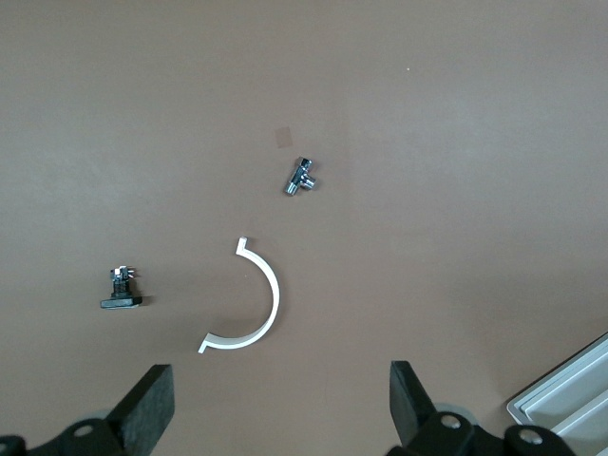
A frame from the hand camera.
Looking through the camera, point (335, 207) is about 22.6 inches away.
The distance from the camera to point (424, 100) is 22.0 inches.
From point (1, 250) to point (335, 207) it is 21.1 inches.
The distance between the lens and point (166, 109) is 22.1 inches.
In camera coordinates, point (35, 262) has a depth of 22.9 inches.
